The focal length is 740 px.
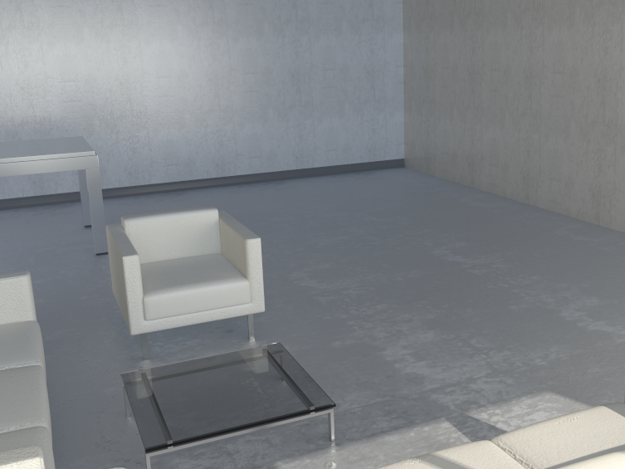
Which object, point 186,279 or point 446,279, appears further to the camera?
point 446,279

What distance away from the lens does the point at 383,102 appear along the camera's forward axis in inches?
369

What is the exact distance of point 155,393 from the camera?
325 centimetres

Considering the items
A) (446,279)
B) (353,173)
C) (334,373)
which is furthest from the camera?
(353,173)

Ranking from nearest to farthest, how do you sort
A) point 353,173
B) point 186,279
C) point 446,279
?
point 186,279 < point 446,279 < point 353,173

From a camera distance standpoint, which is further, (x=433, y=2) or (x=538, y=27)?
(x=433, y=2)

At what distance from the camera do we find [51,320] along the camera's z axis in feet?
15.5

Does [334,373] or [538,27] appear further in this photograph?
[538,27]

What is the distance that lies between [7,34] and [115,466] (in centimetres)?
597

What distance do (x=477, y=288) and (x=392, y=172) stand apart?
15.0ft

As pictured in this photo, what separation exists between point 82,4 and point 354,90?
330 centimetres

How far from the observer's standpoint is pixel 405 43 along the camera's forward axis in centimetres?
922

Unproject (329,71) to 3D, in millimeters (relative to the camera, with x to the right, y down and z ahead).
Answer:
(215, -2002, 9012)

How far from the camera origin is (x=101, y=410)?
3.53 metres

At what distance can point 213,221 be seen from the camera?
462cm

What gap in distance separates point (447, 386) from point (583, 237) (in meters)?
2.99

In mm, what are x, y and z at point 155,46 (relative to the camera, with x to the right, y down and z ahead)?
(-1735, -2090, 8219)

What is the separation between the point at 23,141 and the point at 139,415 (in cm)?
440

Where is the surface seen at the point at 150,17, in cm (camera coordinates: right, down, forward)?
(-177, -238, 813)

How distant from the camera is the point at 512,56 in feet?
23.6

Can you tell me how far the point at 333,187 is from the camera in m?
8.53

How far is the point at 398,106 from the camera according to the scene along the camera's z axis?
945cm

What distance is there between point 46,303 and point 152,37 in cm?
410
